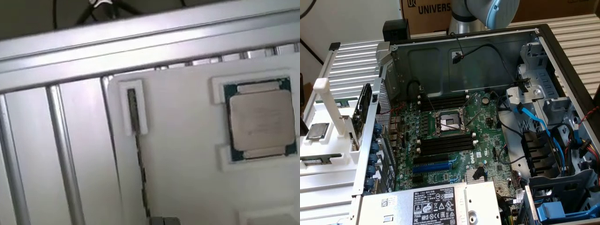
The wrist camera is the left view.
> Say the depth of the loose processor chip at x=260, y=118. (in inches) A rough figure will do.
Depth: 9 in.
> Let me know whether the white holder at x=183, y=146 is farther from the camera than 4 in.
Yes
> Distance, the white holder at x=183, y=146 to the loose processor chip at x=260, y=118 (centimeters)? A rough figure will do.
I'd say 5 cm.
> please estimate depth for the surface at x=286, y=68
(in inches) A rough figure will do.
9 in, roughly.
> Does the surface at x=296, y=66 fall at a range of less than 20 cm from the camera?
No
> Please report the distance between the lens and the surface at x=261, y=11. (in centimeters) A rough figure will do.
The camera is 25 cm from the surface at x=261, y=11.
